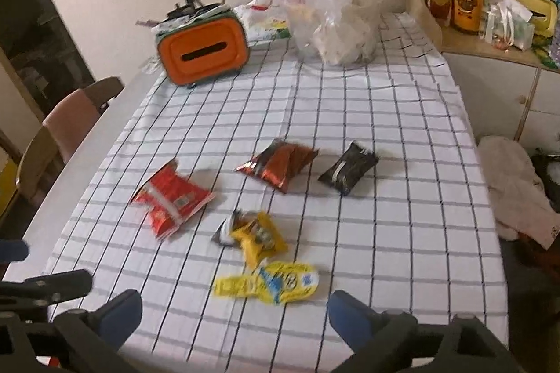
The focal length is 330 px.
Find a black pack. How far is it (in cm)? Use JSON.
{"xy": [349, 169], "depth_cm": 41.0}
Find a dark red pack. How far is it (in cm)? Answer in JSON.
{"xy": [279, 163], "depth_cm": 42.4}
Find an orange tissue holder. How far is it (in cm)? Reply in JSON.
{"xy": [206, 49], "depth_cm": 62.0}
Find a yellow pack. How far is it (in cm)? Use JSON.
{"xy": [259, 239], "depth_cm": 37.9}
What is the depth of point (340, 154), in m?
0.466
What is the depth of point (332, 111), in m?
0.530
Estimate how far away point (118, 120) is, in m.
0.697
